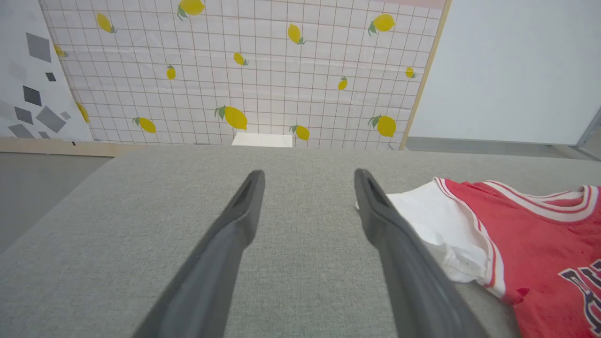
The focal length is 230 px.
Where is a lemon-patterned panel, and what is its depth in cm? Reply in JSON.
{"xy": [234, 70], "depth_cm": 76.6}
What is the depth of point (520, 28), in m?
0.887
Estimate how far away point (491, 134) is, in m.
1.149
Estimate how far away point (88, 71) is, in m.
0.740
